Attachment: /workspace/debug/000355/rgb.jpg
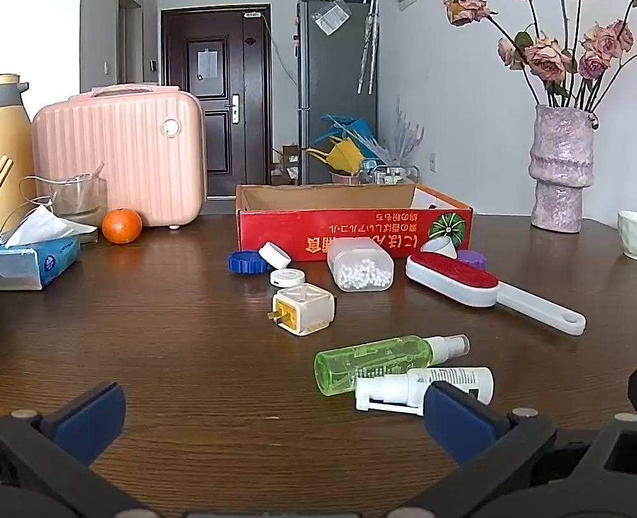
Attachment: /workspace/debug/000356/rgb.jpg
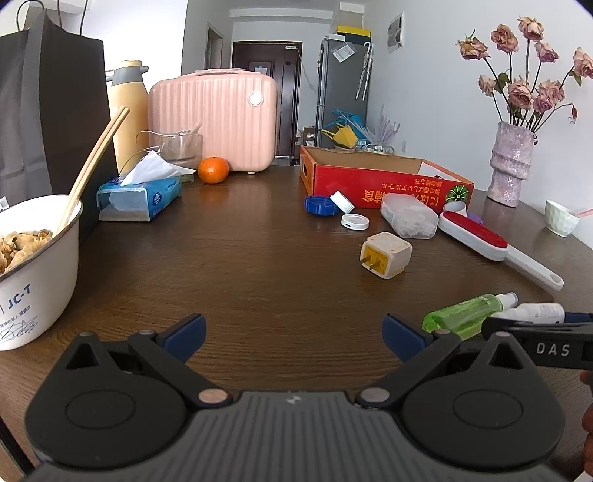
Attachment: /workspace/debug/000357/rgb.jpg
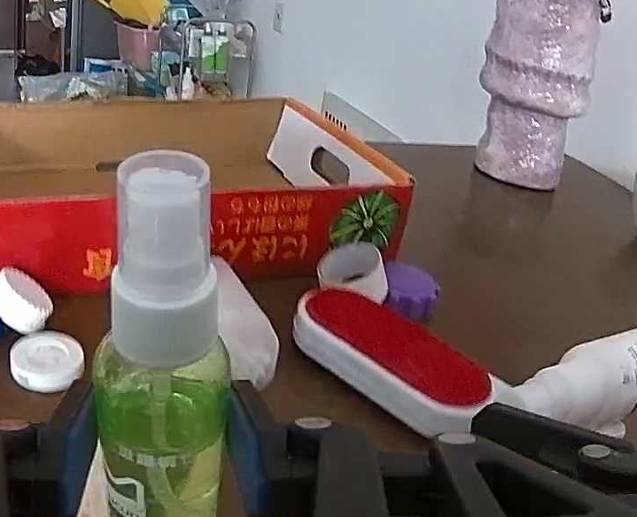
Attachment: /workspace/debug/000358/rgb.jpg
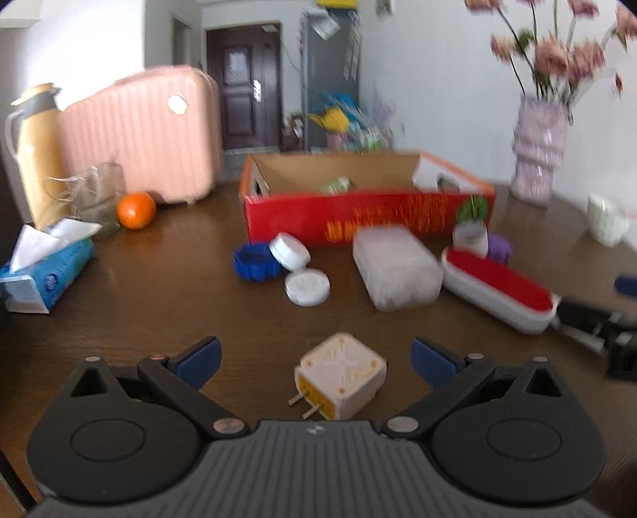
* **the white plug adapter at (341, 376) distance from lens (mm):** 164
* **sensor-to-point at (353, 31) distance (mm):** 2264
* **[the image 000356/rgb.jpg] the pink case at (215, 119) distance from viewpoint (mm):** 548
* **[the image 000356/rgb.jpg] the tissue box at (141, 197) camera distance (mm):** 351
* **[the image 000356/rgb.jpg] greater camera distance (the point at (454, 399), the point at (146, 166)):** point at (146, 166)
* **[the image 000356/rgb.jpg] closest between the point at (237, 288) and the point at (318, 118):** point at (237, 288)
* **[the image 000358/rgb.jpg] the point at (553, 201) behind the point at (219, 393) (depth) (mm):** 385
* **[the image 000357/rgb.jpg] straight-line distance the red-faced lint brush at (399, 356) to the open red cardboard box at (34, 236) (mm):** 222
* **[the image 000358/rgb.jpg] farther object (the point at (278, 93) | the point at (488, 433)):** point at (278, 93)
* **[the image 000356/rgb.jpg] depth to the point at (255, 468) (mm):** 37
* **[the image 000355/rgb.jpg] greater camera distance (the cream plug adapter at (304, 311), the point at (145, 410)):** cream plug adapter at (304, 311)
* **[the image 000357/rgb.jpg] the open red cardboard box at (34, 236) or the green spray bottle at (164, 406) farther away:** open red cardboard box
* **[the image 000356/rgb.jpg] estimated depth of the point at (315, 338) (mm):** 205
